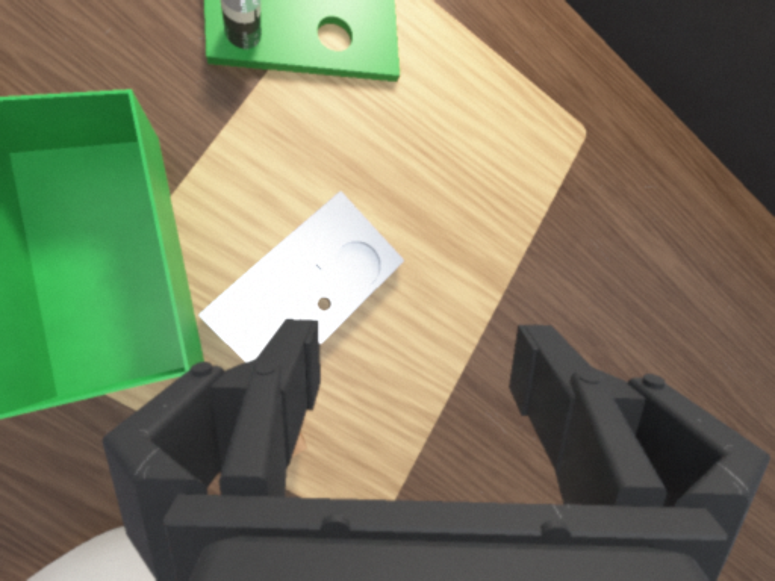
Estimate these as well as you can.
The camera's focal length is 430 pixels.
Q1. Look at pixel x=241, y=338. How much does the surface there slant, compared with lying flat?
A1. about 0°

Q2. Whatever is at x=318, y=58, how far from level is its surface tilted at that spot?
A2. about 0°

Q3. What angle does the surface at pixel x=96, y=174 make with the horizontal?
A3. about 0°

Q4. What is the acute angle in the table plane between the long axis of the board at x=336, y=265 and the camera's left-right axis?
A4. about 45°

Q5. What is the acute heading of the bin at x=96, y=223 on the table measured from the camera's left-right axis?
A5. about 77°

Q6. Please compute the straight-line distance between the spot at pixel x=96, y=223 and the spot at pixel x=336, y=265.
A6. about 7 inches

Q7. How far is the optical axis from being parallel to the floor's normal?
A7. about 17°

